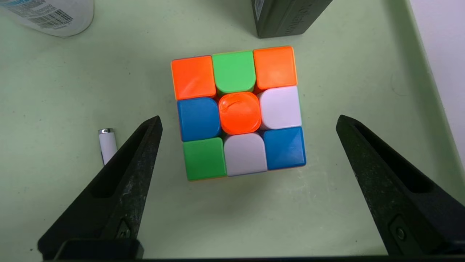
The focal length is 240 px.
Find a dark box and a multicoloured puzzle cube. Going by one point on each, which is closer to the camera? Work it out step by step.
Dark box: pixel (287, 16), depth ~ 12.8 cm
Multicoloured puzzle cube: pixel (239, 111), depth ~ 10.1 cm
Comparison: 10.1 < 12.8
Answer: multicoloured puzzle cube
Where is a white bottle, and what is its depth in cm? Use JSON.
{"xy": [51, 16], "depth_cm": 12.8}
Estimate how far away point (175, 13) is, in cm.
15.7
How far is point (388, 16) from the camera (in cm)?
16.1
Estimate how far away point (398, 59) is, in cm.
16.2
